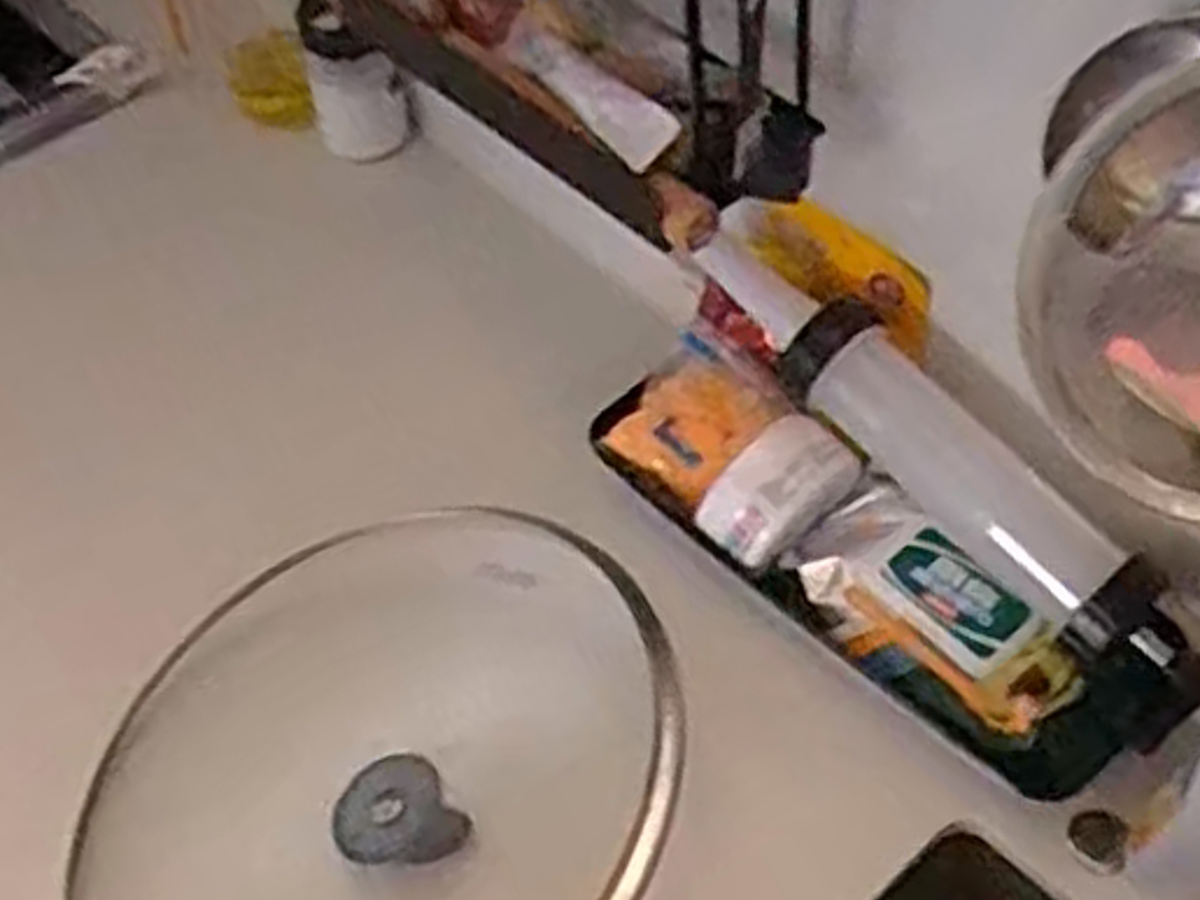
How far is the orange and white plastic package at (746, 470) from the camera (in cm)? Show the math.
Endpoints: (637, 384), (818, 524)
Physical size ≈ 12.9 cm
Size in pixels = √((818 - 637)² + (524 - 384)²) = 229 px
Focal length ≈ 1430 px
Depth = focal length · physical size / size in pixels = 1430 · 12.9 / 229 = 80.6 cm
